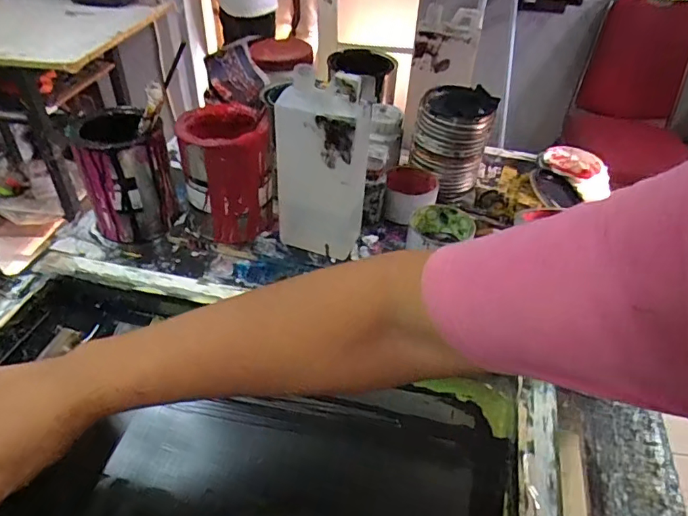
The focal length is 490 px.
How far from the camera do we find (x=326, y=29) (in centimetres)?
214.8

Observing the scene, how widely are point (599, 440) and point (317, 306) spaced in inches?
13.39

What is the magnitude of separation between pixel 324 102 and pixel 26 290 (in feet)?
1.226

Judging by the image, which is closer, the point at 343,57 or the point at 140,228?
the point at 140,228

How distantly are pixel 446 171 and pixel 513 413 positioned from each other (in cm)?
37.6

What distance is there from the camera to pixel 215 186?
579mm

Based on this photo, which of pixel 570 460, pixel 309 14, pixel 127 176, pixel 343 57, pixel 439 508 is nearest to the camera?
pixel 439 508

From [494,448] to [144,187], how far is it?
1.626 feet

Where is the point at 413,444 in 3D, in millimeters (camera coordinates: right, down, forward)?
(62, 164, 429)

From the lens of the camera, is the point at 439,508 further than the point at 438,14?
No

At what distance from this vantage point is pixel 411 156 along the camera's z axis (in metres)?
0.725

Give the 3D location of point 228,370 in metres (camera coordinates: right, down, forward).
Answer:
(-0.075, 0.073, 0.316)

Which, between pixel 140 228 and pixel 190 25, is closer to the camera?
pixel 140 228

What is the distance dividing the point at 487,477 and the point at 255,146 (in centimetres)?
42.2

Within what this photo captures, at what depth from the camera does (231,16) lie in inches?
78.22

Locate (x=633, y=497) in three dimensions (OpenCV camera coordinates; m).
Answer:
(0.257, 0.212, 0.431)

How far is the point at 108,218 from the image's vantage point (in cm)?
62.8

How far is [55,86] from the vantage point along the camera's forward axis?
4.986 ft

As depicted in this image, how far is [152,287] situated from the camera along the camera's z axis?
0.526 metres

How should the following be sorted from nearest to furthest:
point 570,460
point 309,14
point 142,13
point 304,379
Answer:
point 304,379
point 570,460
point 142,13
point 309,14

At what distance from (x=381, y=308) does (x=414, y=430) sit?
0.186m

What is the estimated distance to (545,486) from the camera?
0.366m

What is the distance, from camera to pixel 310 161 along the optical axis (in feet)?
1.753
